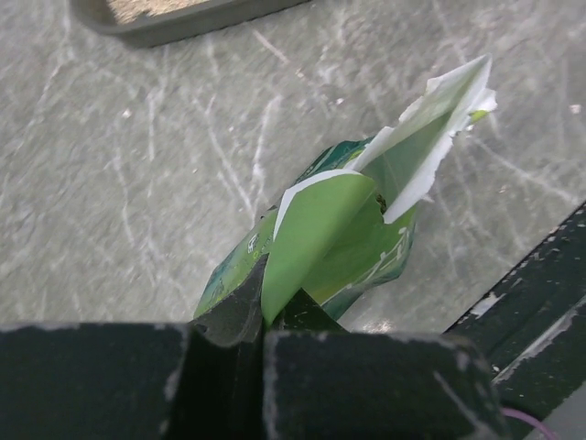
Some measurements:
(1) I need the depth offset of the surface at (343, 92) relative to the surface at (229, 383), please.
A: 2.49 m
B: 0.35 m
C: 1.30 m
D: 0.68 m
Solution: B
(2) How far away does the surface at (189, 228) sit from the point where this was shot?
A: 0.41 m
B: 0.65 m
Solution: A
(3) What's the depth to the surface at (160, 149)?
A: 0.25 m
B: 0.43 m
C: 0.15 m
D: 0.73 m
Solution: B
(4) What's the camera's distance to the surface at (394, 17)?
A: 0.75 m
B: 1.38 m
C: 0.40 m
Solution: C
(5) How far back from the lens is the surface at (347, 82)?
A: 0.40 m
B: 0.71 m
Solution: A
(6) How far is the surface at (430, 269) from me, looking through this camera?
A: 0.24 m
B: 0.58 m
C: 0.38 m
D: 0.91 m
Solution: C
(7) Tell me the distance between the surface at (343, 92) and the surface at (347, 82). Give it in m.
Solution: 0.01 m
